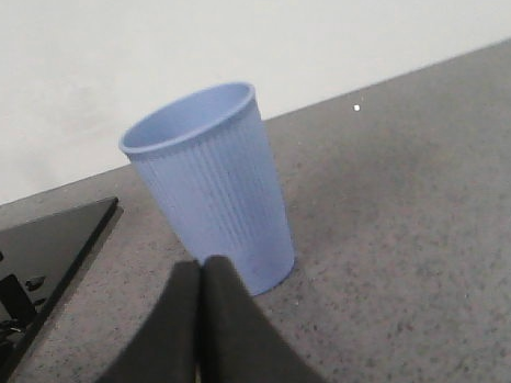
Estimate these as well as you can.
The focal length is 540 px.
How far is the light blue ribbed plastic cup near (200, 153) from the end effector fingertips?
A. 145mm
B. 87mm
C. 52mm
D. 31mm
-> A. 145mm
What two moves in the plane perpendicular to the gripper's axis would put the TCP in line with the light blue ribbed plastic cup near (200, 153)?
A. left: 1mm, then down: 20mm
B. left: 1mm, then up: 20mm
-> A. left: 1mm, then down: 20mm
